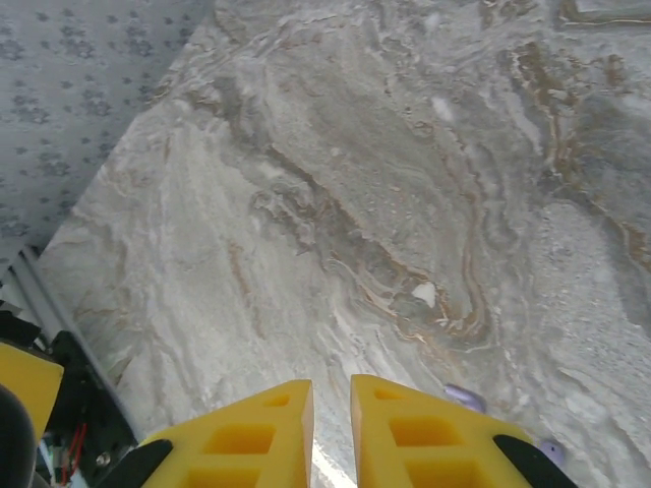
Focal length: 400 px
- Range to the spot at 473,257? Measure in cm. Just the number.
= 32.7
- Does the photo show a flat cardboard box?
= Nope.
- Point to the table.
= 306,153
